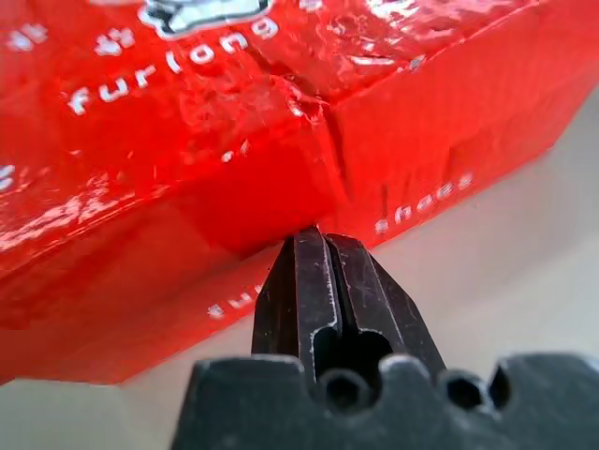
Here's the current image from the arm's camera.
Operator: For this image, is the point at (86, 212) less than 3 centimetres away from the camera? Return JSON.
Robot: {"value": false}
Operator: What's the camera depth reading for the point at (557, 77) in cm? Return JSON.
Robot: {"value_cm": 9.9}
Operator: What's the camera's distance to the point at (326, 60) in cm? Return JSON.
Robot: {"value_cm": 7.7}
Operator: is the point at (477, 147) more distant from the lens than the point at (21, 57)
Return JSON.
Robot: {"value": true}
Operator: Can you tell me whether the point at (316, 173) or the point at (172, 332) is closer to the camera? Return JSON.
Robot: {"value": "point at (316, 173)"}
Operator: How far from the point at (86, 212) is the point at (172, 332) in cm? Return JSON.
Robot: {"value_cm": 5.9}
